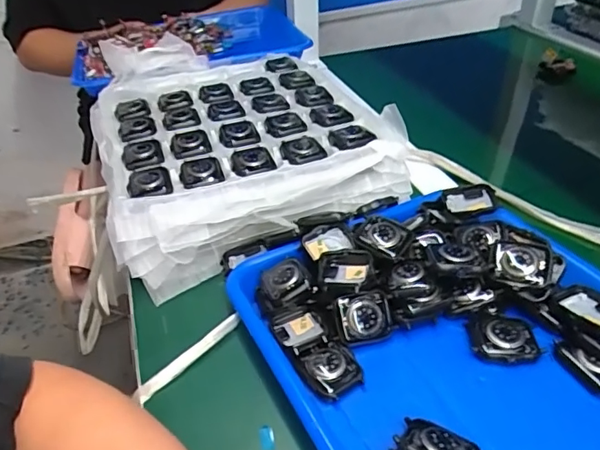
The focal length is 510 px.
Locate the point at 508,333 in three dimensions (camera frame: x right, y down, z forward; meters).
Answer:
(0.145, 0.076, 0.369)

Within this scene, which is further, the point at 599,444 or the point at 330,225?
the point at 330,225

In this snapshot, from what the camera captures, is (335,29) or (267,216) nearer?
(267,216)

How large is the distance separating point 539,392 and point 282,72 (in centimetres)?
46.0

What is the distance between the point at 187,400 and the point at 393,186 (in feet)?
0.840

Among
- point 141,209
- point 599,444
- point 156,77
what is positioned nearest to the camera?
point 599,444

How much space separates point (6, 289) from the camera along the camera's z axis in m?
1.530

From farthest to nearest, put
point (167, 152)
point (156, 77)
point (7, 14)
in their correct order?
point (7, 14)
point (156, 77)
point (167, 152)

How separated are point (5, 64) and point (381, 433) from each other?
4.311ft

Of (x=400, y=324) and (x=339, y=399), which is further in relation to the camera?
(x=400, y=324)

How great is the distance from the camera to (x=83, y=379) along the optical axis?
1.024 feet

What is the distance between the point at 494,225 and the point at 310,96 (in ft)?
0.840

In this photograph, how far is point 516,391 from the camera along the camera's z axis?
13.78 inches

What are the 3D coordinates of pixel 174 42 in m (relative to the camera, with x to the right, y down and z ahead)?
(-0.170, -0.247, 0.686)

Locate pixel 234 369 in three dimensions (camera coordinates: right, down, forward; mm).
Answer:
(-50, 109, 386)

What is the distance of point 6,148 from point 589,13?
1.401 m

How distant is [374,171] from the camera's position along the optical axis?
476 mm

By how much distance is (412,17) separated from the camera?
1.549 meters

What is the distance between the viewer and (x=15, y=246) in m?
1.518

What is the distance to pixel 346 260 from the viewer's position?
1.337 feet

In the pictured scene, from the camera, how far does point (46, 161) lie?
4.532 feet

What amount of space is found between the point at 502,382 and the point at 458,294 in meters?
0.069

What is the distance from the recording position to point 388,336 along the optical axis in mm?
380
